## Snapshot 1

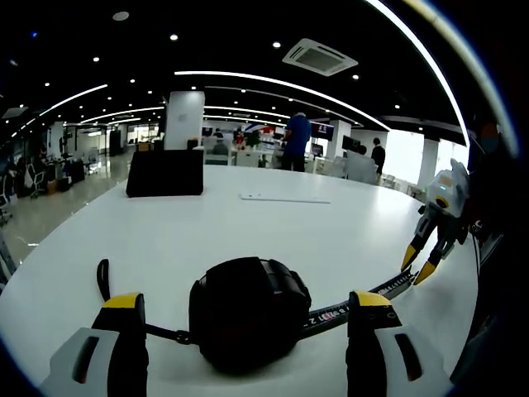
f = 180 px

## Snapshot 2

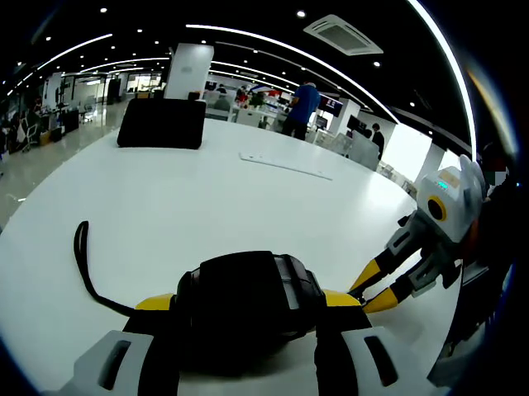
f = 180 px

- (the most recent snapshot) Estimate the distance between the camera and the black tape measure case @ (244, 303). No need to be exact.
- 6 centimetres
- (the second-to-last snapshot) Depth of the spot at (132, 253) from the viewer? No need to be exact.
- 21 centimetres
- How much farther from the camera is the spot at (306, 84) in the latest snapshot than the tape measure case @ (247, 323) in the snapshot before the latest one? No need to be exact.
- 229 centimetres
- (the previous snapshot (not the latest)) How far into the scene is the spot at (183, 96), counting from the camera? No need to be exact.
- 468 centimetres
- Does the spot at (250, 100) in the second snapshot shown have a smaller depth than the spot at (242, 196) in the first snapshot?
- no
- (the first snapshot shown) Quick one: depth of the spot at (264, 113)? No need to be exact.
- 556 centimetres
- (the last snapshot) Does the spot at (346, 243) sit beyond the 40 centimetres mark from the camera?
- no
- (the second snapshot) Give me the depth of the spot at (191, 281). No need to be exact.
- 8 centimetres
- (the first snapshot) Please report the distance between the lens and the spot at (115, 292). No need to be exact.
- 14 centimetres
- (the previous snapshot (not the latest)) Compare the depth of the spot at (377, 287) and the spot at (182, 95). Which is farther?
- the spot at (182, 95)
